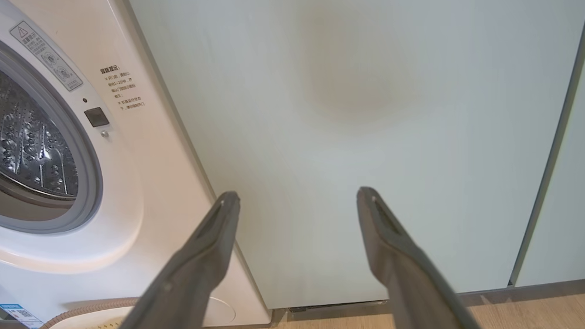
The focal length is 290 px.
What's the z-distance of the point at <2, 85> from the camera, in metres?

Approximately 0.343 m

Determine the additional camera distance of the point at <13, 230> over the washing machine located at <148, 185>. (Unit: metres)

Approximately 0.097 m

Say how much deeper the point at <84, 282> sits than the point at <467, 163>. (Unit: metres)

Approximately 0.181 m

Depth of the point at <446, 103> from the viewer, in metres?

Approximately 0.291 m

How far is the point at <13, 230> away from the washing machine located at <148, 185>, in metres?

Approximately 0.307 m

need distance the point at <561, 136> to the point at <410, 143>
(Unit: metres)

Approximately 0.170 m

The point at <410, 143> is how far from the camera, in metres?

Approximately 0.319 m

